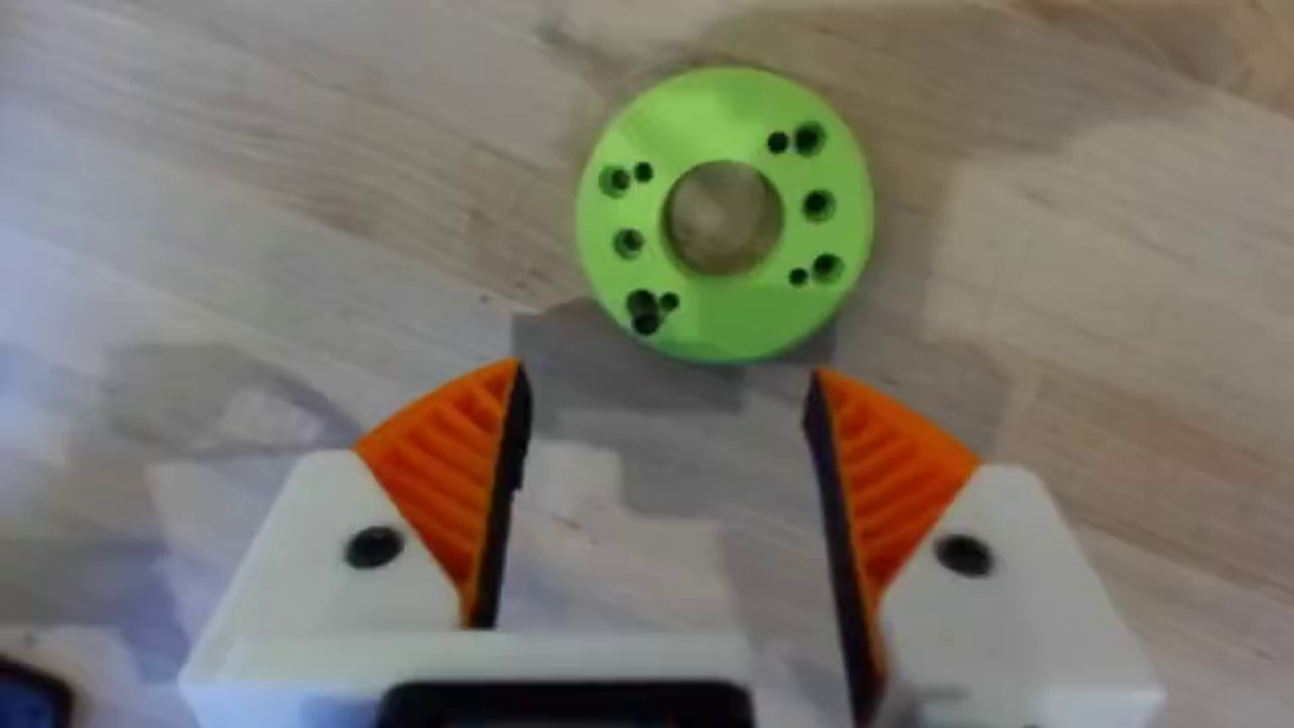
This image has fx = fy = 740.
how wide is the lime-green disc @ 720,114, more than 4 centimeters? Yes.
i need the depth for the lime-green disc @ 720,114
I need it in cm. A rough figure will do. It's 21 centimeters away.
